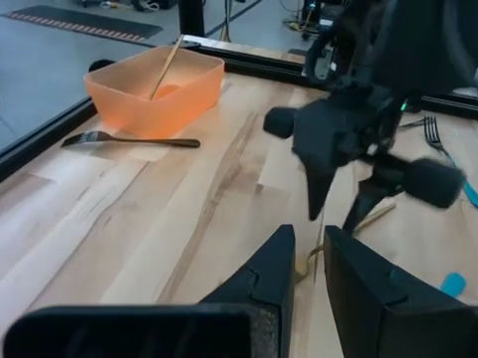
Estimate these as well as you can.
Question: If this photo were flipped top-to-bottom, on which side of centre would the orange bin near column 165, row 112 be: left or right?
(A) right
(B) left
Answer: (B) left

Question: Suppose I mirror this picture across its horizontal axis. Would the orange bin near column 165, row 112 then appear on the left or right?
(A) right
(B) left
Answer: (B) left

